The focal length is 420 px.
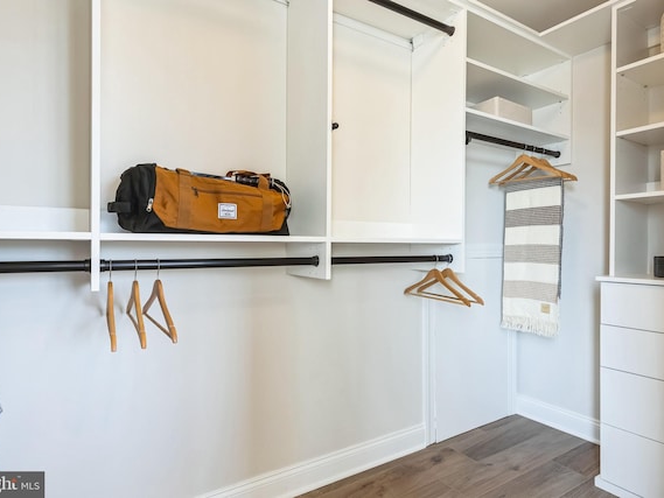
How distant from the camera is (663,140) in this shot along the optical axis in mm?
2018

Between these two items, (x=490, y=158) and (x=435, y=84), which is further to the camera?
(x=490, y=158)

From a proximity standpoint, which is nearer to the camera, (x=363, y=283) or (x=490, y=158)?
(x=363, y=283)

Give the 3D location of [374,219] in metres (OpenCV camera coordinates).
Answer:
(0.21, -0.15, 2.09)

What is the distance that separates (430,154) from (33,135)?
1625 mm

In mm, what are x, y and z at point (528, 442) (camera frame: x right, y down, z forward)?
(1112, 1099, 2343)

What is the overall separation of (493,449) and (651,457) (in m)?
0.74

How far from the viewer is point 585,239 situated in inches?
94.3

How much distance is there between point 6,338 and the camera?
1322 mm

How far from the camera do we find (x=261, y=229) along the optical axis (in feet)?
4.90

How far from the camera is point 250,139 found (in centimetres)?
175

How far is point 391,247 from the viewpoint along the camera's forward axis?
2149 mm

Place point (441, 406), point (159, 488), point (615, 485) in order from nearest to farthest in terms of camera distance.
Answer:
point (159, 488) < point (615, 485) < point (441, 406)

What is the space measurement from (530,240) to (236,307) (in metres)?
1.66

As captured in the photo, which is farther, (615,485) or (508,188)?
(508,188)

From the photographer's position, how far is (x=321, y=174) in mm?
1614

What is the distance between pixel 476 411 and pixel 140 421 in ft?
6.20

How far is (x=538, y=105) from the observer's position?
2.58m

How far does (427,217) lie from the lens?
82.3 inches

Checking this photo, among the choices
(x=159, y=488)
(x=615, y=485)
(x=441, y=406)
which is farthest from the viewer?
(x=441, y=406)

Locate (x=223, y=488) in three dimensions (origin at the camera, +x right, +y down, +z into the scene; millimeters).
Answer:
(-442, 976, 1702)

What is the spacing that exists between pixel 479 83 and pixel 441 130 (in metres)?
0.48

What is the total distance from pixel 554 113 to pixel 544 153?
10.8 inches
